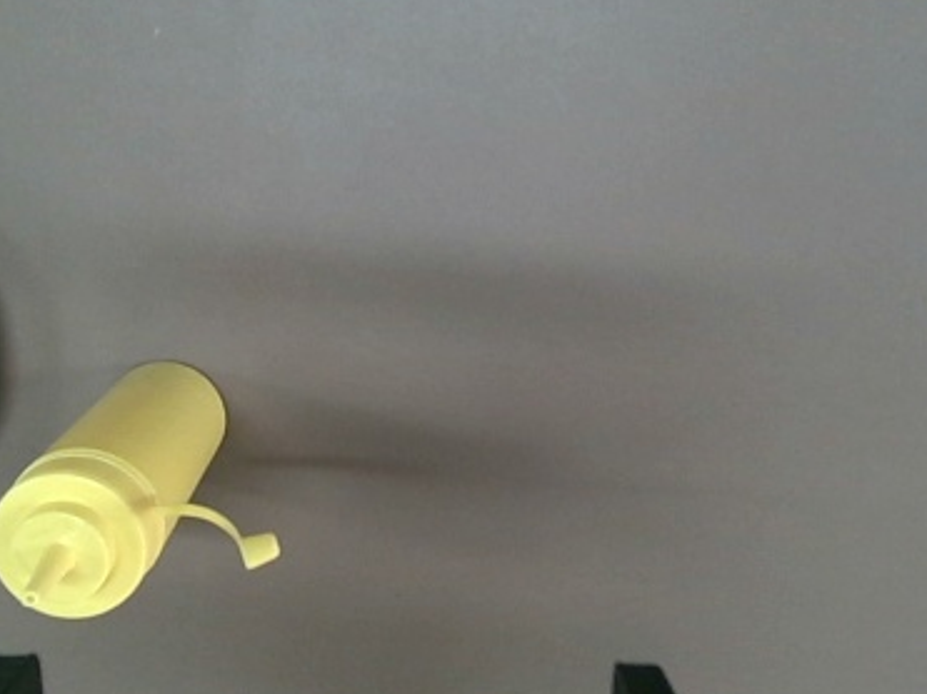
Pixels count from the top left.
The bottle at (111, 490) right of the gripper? no
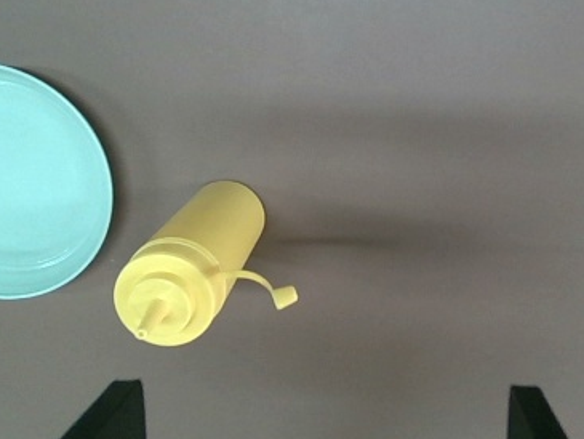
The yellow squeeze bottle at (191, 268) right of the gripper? no
